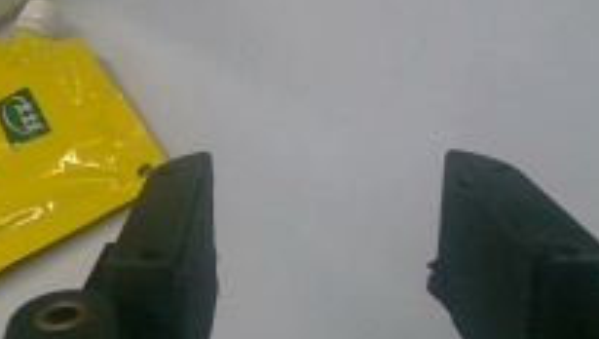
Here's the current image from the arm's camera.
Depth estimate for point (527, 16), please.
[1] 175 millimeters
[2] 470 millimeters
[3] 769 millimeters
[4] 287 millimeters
[4] 287 millimeters
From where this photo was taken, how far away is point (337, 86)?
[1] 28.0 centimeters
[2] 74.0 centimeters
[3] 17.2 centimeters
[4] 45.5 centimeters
[1] 28.0 centimeters
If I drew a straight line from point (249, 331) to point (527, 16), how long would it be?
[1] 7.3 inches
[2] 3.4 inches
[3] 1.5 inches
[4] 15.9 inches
[1] 7.3 inches
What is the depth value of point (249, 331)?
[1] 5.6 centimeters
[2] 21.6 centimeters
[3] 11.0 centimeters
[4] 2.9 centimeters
[2] 21.6 centimeters
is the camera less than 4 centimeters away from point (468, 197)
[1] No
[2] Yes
[1] No
